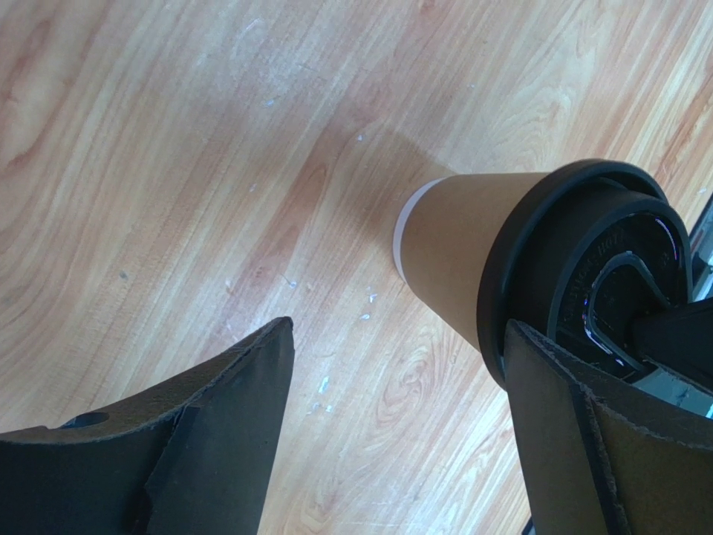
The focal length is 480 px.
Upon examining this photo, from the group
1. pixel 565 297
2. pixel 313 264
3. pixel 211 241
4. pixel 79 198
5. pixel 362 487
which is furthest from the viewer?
pixel 362 487

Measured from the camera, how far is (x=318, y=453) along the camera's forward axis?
0.243 metres

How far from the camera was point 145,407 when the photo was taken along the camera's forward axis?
0.082m

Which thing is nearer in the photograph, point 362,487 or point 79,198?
point 79,198

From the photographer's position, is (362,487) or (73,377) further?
(362,487)

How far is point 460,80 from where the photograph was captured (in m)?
0.220

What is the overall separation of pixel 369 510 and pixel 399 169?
0.617 feet

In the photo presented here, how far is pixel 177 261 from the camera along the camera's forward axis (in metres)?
0.191

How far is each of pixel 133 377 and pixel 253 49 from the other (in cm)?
13.4

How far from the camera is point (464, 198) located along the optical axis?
0.183 metres

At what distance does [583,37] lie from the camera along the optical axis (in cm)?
24.3

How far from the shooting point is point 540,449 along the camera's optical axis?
10.6 centimetres

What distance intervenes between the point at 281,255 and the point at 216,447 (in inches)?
4.91

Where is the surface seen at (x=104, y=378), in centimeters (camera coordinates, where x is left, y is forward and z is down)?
(9.6, 19.2, 4.2)

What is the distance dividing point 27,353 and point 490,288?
16.2cm

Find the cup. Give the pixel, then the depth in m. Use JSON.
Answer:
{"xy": [454, 257], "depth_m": 0.170}

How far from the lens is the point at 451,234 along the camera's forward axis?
17.5 cm

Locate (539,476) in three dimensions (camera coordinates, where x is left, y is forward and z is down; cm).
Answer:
(-4.2, 10.6, 4.8)
